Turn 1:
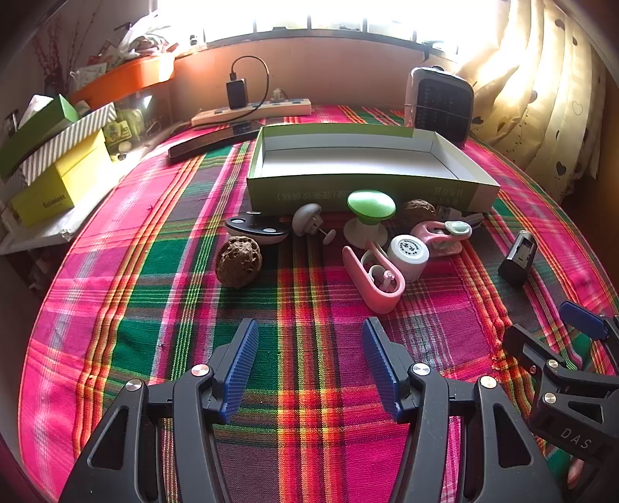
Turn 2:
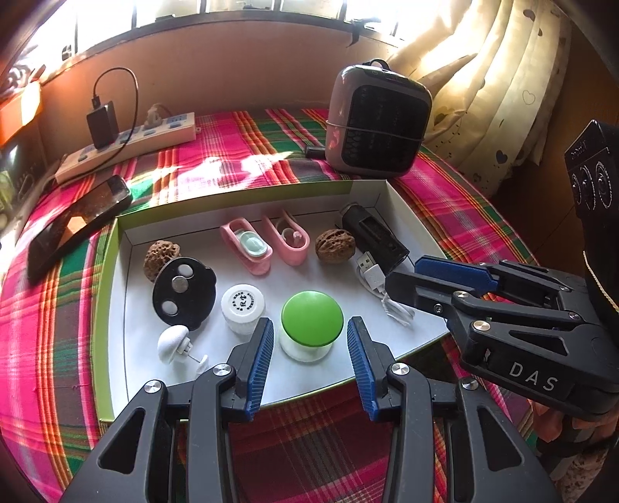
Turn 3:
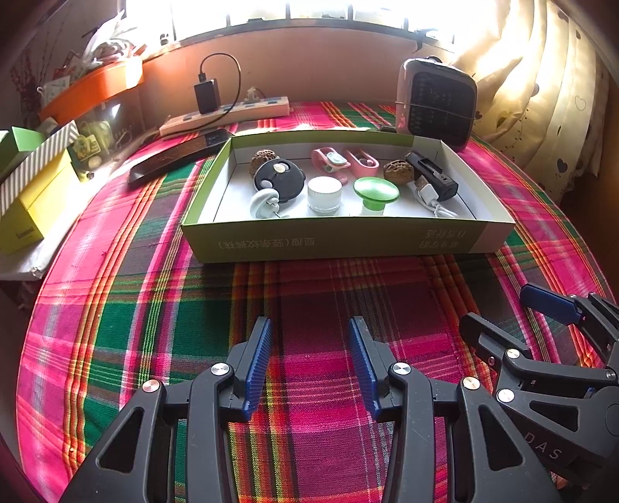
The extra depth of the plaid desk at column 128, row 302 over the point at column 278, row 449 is 49 millimeters.
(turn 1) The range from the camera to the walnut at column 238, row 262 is 126 millimeters.
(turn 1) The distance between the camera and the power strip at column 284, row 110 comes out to 408 millimeters.
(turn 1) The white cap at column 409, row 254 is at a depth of 138 millimeters.
